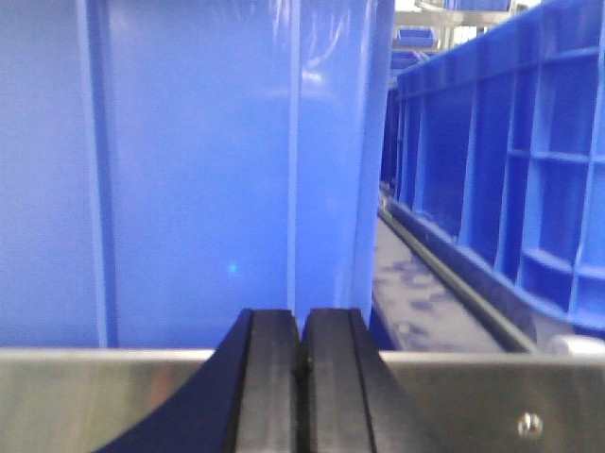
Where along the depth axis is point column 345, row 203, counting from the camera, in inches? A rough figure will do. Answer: 8 in from the camera.
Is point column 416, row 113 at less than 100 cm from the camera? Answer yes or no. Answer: Yes.
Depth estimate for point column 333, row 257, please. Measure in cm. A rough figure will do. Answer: Around 20 cm.
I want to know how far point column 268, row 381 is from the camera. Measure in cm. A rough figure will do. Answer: It's roughly 8 cm from the lens.
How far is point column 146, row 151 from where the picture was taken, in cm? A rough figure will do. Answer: The camera is 19 cm from point column 146, row 151.
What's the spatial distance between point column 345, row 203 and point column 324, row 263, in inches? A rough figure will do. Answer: Approximately 1 in.
